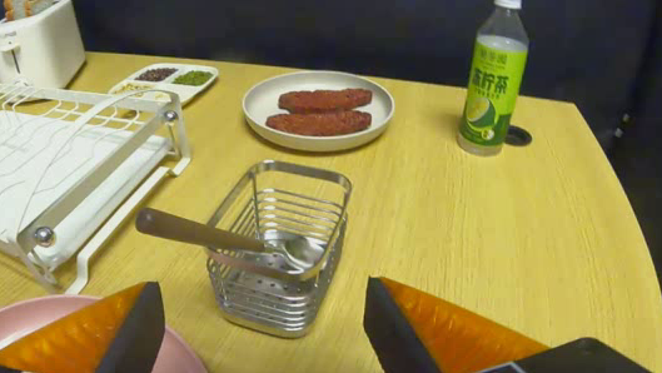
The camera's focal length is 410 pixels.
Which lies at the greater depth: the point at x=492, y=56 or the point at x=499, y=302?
the point at x=492, y=56
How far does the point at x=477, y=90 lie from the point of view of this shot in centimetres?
about 43.9 centimetres
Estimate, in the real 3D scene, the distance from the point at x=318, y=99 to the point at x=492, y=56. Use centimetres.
about 24.5 centimetres
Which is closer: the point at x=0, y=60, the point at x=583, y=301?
the point at x=583, y=301
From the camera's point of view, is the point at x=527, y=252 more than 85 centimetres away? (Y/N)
N
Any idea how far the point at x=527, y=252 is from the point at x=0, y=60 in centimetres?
about 78.8 centimetres
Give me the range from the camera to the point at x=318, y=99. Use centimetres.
about 54.7 centimetres
